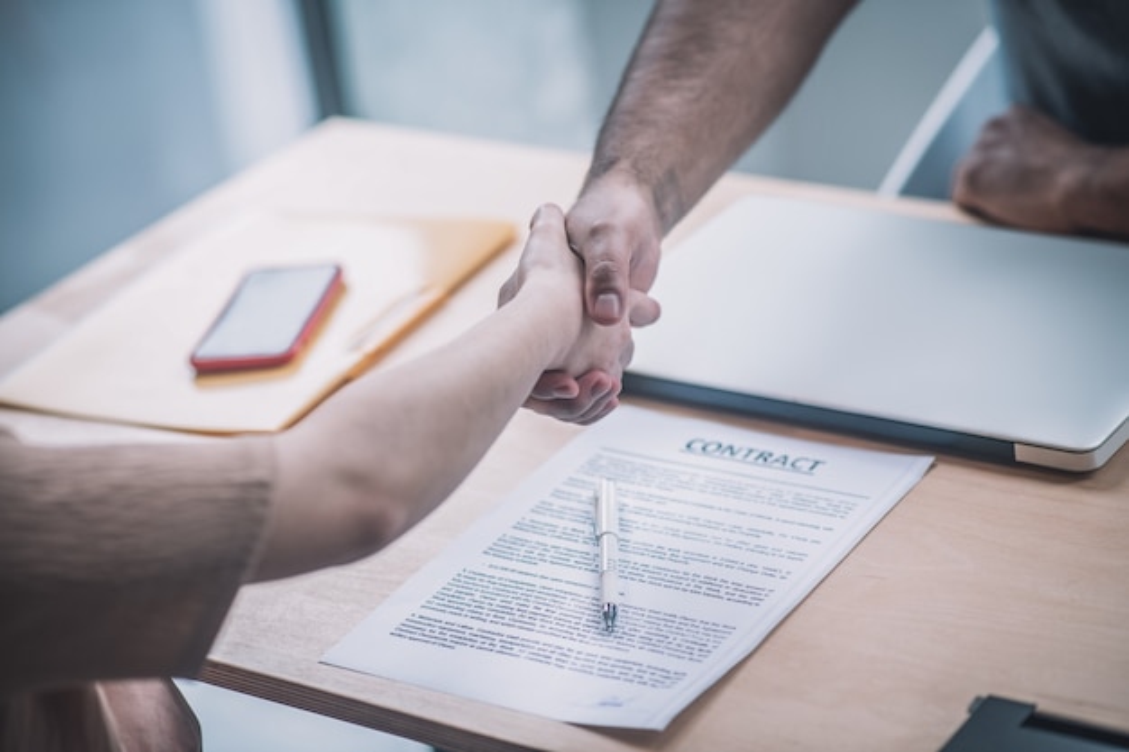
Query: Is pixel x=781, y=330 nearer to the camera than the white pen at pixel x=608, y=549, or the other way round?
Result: The white pen at pixel x=608, y=549
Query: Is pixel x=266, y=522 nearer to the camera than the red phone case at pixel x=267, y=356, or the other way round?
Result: Pixel x=266, y=522
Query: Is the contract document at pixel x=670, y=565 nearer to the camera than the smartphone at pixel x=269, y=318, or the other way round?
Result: The contract document
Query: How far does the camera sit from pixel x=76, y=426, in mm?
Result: 1440 mm
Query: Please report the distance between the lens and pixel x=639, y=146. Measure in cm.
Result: 154.6 cm
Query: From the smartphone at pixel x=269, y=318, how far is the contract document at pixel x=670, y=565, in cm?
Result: 42.0 cm
